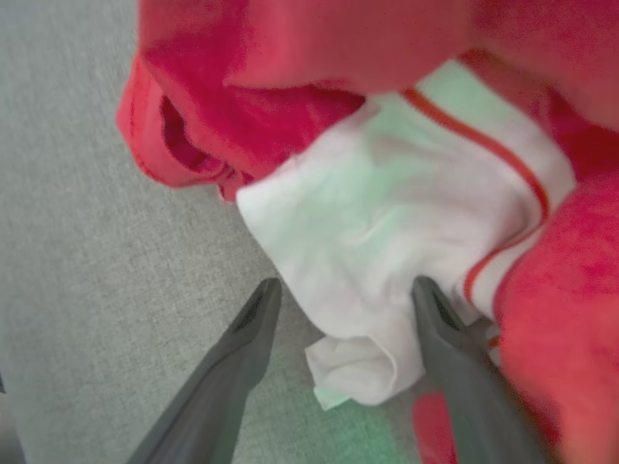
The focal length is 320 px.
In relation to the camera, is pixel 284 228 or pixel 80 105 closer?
pixel 284 228

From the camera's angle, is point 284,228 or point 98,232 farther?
point 98,232

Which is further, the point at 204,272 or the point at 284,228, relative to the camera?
the point at 204,272

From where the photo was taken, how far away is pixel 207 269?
0.118 m

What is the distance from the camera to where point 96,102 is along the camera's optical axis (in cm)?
13.2

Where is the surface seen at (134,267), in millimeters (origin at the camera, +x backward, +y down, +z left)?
(-122, 13, 62)

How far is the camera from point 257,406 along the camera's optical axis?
11.1 centimetres

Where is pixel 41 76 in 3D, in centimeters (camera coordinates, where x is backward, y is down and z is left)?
(-13.7, -6.3, 10.8)

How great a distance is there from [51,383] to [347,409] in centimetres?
10.7

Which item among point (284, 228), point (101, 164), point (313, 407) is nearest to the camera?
point (284, 228)

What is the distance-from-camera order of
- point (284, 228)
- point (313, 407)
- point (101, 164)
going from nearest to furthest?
1. point (284, 228)
2. point (313, 407)
3. point (101, 164)

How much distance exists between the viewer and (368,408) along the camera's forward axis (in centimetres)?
10.7

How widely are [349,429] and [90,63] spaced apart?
16.8 cm

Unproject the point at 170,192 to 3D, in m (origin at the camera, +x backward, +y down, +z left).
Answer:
(-0.123, -0.014, 0.050)

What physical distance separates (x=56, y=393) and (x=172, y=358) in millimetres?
47

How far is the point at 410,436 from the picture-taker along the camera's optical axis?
104mm

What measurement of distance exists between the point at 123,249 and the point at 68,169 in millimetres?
40

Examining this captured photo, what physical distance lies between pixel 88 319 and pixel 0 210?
0.195ft

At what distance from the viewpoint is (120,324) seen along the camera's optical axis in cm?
12.1

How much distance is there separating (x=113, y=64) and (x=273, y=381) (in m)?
0.134

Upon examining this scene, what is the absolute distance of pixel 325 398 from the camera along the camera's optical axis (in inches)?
3.93

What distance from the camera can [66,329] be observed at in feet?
0.409

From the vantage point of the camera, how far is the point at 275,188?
0.269 feet
